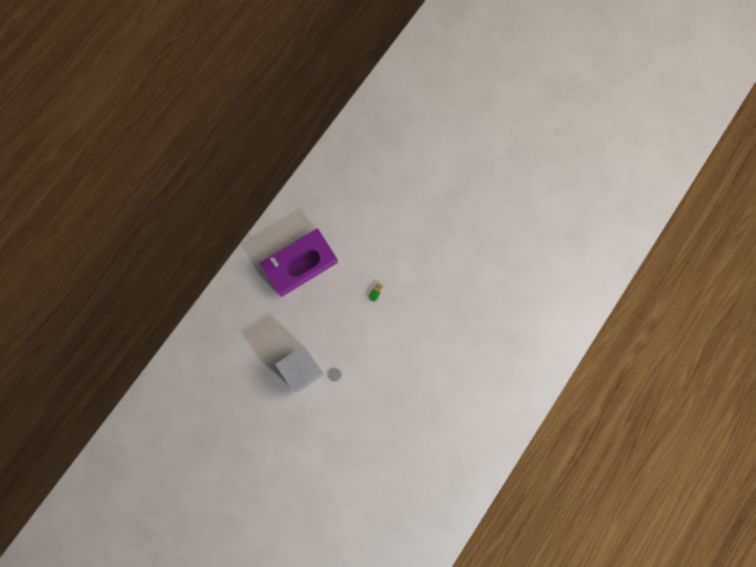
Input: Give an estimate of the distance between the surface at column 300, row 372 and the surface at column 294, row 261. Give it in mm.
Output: About 187 mm
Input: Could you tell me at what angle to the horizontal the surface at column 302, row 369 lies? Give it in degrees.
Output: About 0 deg
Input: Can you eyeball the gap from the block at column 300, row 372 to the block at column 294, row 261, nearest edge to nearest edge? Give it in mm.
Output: About 93 mm
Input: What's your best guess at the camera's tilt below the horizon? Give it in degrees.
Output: About 78 deg
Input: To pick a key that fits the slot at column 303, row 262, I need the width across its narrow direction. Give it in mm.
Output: About 30 mm
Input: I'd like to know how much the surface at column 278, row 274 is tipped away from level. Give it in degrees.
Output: About 0 deg
